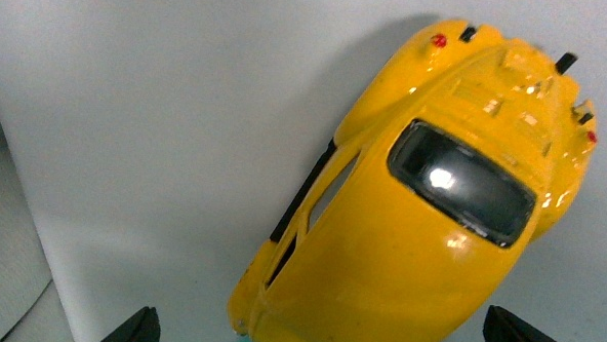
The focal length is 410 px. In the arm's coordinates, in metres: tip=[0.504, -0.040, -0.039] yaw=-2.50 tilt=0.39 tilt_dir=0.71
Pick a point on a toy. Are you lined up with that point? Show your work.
Toy: pixel (457, 158)
Where the gripper would land: (314, 310)
Error right in the picture ≈ 0.023 m
Error up in the picture ≈ 0.044 m
Picture right, in the arm's axes = (cos(yaw), sin(yaw)) = (cos(-2.50), sin(-2.50)) = (-0.801, -0.598)
Picture up, in the arm's axes = (-sin(yaw), cos(yaw)) = (0.598, -0.801)
Move = error right × picture right + error up × picture up = 0.023 × (-0.801, -0.598) + 0.044 × (0.598, -0.801) = (0.008, -0.049) m
New position = tip + move = (0.504, -0.040) + (0.008, -0.049) = (0.512, -0.089) m
Length of the move = √(0.008² + (-0.049)²) = 0.050 m
Lined up (within 0.02 m)? 0.050 ≥ 0.02, so no
